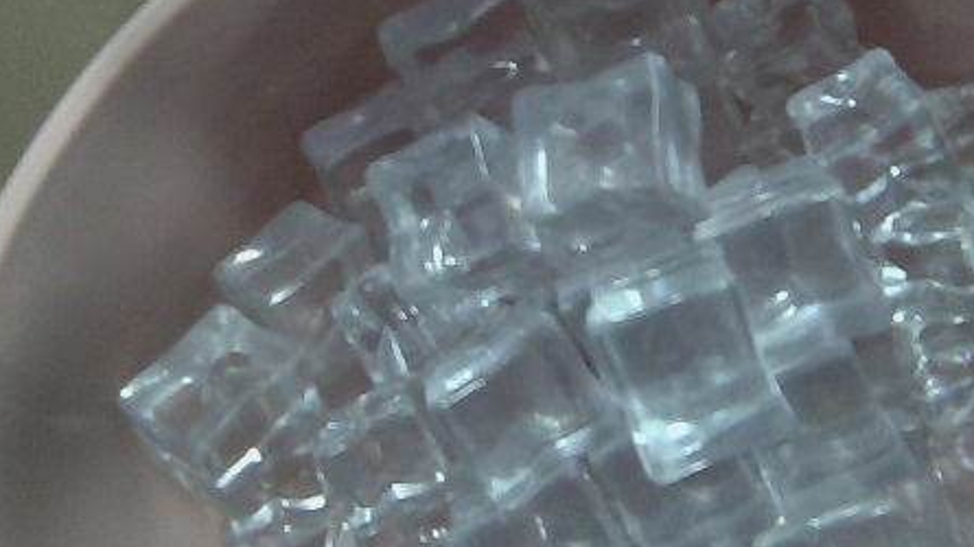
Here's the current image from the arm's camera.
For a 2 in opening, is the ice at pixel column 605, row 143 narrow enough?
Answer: Yes
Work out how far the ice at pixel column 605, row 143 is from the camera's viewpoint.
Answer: Estimated at 15.0 cm.
